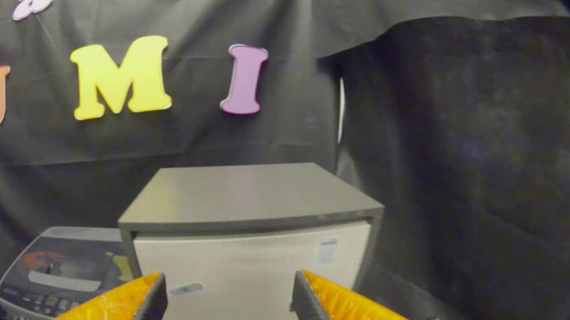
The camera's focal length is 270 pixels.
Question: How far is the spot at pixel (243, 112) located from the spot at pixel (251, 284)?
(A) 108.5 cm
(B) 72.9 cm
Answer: (B)

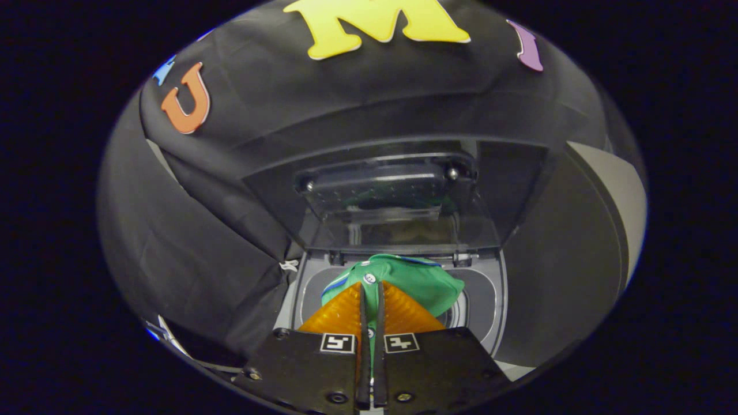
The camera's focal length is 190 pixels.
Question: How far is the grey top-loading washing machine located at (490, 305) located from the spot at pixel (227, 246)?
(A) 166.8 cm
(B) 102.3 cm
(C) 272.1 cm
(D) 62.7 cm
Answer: (B)

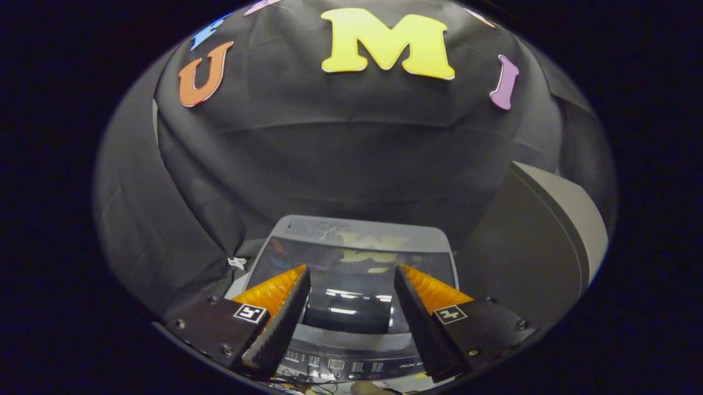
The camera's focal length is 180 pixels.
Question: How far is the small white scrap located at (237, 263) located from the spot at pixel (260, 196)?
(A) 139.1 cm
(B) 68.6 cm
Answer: (B)

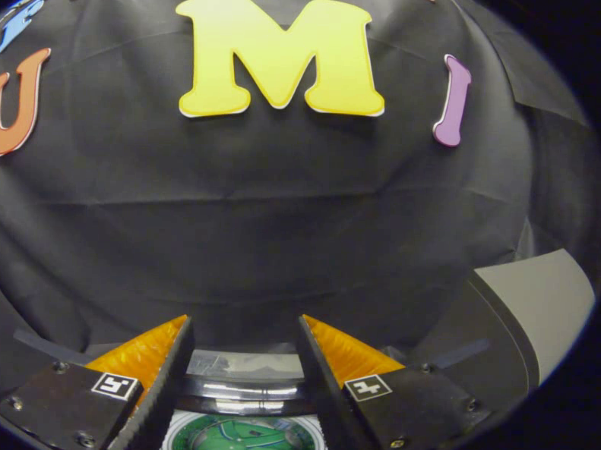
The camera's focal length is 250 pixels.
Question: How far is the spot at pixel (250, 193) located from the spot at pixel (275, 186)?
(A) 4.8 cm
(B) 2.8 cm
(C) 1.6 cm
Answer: (A)

